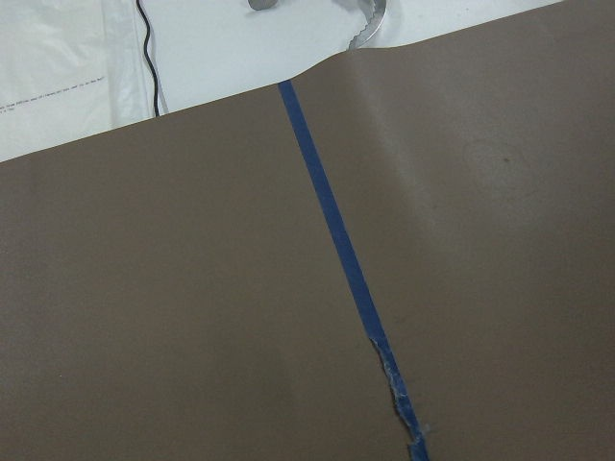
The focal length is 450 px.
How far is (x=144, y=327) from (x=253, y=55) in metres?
0.33

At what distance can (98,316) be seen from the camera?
0.28 meters

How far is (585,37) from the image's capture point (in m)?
0.33

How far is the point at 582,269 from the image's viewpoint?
0.871ft

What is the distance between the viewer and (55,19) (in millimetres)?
530

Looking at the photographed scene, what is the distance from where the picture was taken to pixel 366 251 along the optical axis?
28.0 cm

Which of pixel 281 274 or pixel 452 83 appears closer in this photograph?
pixel 281 274

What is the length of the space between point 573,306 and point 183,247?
0.24 meters

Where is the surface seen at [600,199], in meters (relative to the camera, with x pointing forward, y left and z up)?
(0.282, -0.185, 0.021)

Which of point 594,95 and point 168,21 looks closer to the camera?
point 594,95

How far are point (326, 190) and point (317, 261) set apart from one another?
1.99 inches

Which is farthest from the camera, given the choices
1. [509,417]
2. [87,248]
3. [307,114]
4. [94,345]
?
[307,114]

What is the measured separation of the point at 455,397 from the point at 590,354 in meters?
0.08

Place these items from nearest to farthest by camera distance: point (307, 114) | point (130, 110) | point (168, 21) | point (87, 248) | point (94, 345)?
point (94, 345) → point (87, 248) → point (307, 114) → point (130, 110) → point (168, 21)

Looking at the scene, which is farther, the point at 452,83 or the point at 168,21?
the point at 168,21

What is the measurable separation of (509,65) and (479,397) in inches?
9.31

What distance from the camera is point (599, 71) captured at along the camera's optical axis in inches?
12.64

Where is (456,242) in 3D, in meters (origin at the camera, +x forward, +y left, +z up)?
(0.278, -0.093, -0.006)

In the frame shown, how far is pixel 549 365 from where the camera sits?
0.25 metres

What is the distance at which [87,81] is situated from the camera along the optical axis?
0.49 m

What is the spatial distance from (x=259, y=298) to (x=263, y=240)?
3.8 cm

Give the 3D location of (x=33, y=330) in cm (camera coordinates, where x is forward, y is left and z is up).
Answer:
(27.9, 17.2, -6.1)

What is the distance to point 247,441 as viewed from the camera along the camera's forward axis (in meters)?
0.24
